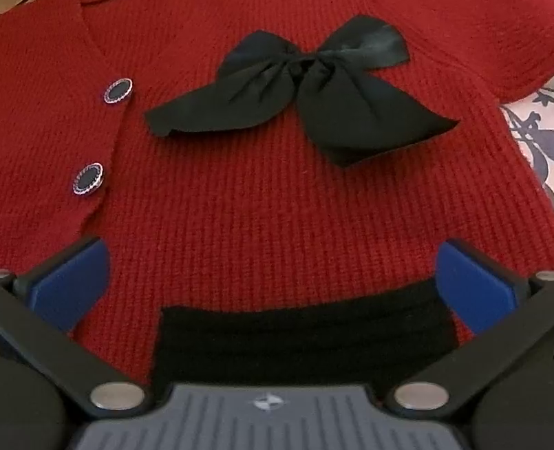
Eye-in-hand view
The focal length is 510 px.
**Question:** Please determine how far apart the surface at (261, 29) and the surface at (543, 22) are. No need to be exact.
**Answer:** 18 cm

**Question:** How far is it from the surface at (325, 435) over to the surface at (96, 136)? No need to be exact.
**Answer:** Around 28 cm, point to point.

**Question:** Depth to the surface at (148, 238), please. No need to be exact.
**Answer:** 25 cm or so.

